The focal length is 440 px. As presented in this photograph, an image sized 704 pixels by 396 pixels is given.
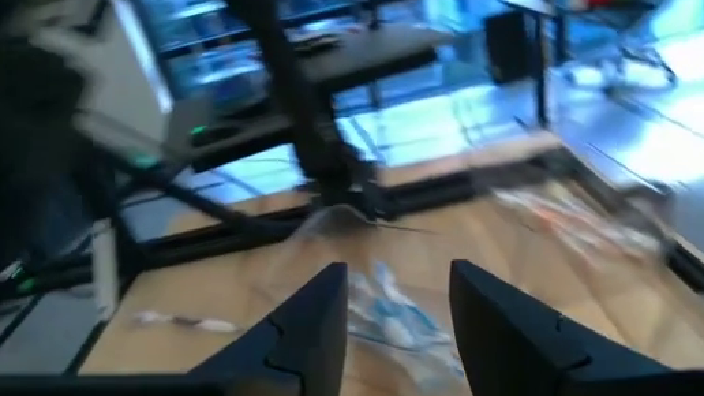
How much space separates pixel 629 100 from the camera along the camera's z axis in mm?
2844

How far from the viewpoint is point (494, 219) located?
0.631 metres

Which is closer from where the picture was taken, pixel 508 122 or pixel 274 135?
pixel 274 135

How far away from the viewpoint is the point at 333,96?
108.7 centimetres

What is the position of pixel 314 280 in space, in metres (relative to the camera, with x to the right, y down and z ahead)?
(-0.008, 0.017, 0.090)

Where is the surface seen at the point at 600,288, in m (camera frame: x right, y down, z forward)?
(0.272, 0.099, 0.473)

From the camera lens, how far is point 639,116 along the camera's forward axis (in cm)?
263.9

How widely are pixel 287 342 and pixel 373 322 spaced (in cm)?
43.5

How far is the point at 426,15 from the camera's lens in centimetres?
339.3

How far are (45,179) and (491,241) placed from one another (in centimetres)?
51.1

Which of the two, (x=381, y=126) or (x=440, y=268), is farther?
(x=381, y=126)

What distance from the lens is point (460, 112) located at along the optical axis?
3.263 meters

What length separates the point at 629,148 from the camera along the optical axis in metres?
2.372

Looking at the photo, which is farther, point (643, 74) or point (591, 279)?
point (643, 74)

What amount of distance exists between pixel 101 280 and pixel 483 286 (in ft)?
2.329

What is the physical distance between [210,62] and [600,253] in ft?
11.343

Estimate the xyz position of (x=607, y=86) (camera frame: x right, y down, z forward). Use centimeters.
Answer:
(182.1, -79.2, 308.5)

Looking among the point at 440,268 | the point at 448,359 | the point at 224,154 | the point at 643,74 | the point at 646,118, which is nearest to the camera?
the point at 448,359

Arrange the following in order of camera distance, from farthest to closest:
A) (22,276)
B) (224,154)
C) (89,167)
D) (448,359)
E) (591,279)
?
1. (224,154)
2. (22,276)
3. (89,167)
4. (591,279)
5. (448,359)

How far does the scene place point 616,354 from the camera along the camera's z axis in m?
0.060

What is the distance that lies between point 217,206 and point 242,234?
62mm

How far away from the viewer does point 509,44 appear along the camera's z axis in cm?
332.0

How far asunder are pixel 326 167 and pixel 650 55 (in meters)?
3.467
